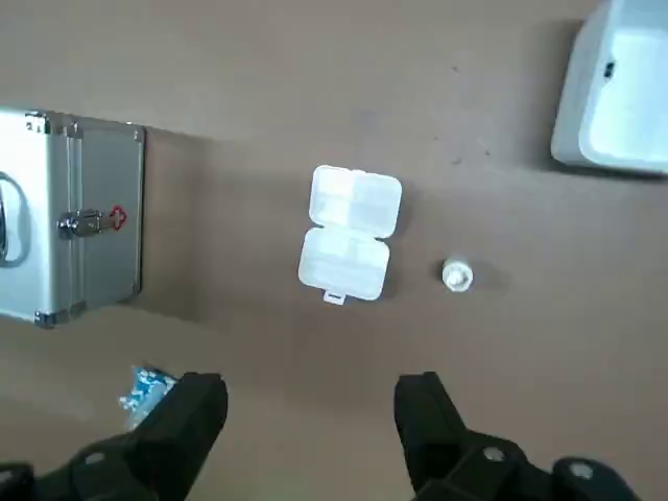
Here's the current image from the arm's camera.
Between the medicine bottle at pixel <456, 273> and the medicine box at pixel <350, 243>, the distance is 13 centimetres.
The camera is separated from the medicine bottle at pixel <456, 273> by 45 centimetres.
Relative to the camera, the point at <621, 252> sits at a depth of 45 centimetres.
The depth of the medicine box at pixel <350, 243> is 51 centimetres.
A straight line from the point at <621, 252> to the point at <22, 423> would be 99 centimetres long.
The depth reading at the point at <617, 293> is 46 centimetres.
